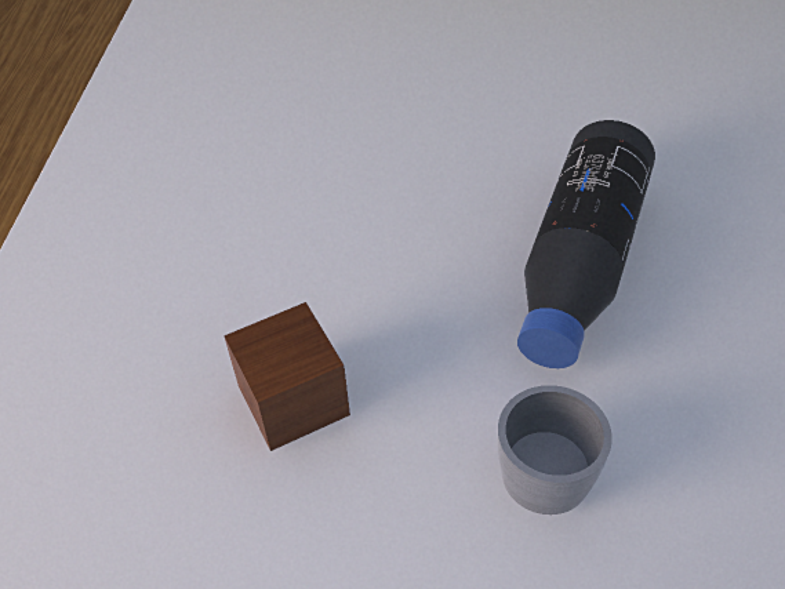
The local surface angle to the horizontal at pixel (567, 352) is 90 deg.
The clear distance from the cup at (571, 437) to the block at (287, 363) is 7.4 cm.
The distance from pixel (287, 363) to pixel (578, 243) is 15.6 cm.
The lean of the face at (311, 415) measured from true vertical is 0 deg.
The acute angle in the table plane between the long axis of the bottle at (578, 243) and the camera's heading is 23 deg.
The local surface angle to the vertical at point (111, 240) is 90 deg.
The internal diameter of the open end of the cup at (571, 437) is 4.2 cm.
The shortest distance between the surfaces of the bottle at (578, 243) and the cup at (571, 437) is 2.9 cm.
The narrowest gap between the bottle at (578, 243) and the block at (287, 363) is 8.7 cm.
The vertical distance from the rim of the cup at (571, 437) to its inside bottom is 3.0 cm.
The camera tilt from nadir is 40 deg.
